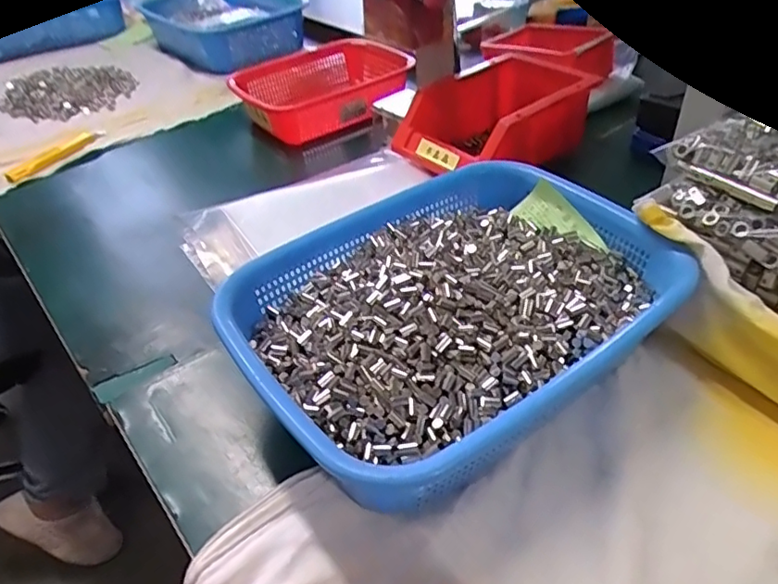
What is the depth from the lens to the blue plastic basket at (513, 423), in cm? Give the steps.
Edge pixels: (313, 460), (625, 208)
Real size across the view ≈ 27.4 cm
Apparent size = √((625 - 313)² + (460 - 208)²) = 401 px
Focal length ≈ 590 px
Depth = focal length · real size / apparent size = 590 · 27.4 / 401 = 40.3 cm
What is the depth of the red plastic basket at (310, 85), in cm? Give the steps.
Edge pixels: (248, 114), (414, 58)
Real size across the view ≈ 22.7 cm
Apparent size = √((414 - 248)² + (114 - 58)²) = 175 px
Depth = focal length · real size / apparent size = 590 · 22.7 / 175 = 76.5 cm
